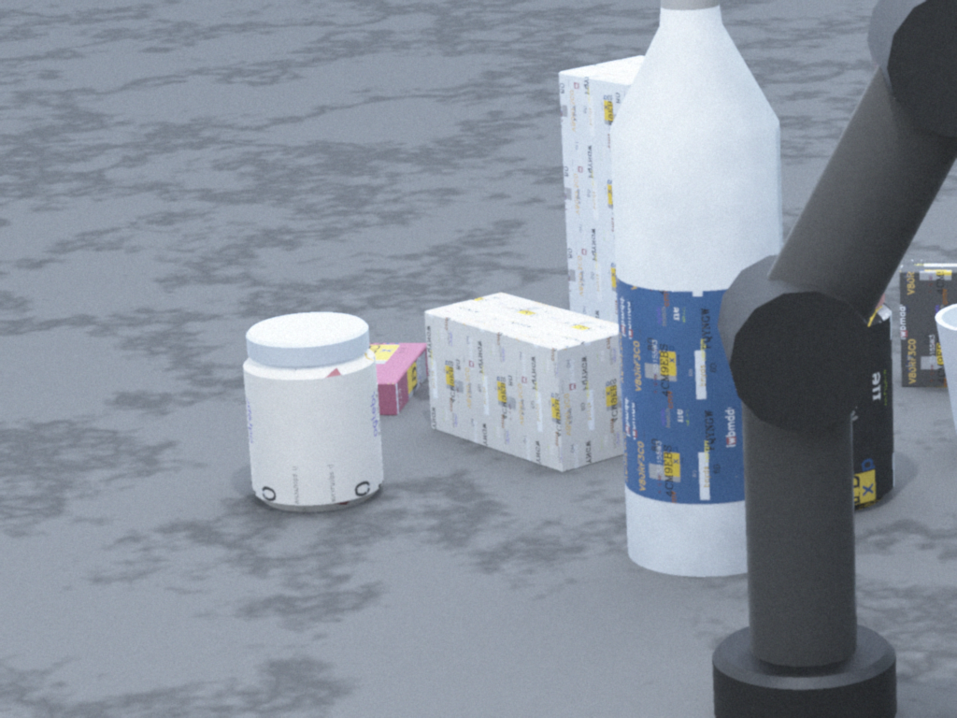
the bottle located at 677,281 or the point at 95,474 in front:
The bottle located at 677,281.
Distance (the bottle located at 677,281, the box located at 526,380):
0.25 m.
the box located at 526,380 distance to camera:
1.83 m.
estimated depth of the point at 288,507:
1.78 m.
depth at the point at 699,343:
1.60 m.
